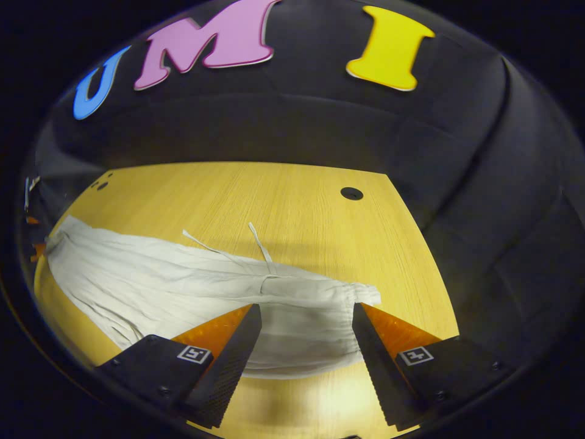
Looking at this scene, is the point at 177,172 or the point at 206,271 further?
the point at 177,172

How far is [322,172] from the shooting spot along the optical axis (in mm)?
515

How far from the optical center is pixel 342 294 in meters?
0.218

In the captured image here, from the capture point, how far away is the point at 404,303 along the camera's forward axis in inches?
8.74

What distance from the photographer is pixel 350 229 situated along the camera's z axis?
1.130 ft

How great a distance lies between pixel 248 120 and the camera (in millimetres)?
438

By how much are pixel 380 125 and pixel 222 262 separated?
494 millimetres

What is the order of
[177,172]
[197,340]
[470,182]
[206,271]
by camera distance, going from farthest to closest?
[177,172] → [470,182] → [206,271] → [197,340]

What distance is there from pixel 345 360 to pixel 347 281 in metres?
0.129

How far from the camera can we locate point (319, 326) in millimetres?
190

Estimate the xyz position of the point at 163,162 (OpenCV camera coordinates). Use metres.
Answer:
(-0.447, -0.221, 0.536)

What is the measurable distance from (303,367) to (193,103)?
2.050ft

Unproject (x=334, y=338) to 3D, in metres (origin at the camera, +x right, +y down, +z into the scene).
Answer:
(0.044, 0.151, 0.177)

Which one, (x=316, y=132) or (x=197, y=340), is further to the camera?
(x=316, y=132)

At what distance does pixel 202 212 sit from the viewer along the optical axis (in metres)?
0.366

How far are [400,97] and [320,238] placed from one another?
0.427m

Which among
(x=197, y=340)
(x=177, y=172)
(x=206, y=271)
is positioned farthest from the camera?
(x=177, y=172)

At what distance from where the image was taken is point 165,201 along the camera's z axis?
1.290ft

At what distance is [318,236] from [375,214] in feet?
0.490

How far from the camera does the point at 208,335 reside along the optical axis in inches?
3.46

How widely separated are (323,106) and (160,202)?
0.467 meters

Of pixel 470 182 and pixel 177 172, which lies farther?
pixel 177 172

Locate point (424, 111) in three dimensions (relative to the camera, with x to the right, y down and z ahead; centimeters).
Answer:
(32.7, -32.0, 33.9)
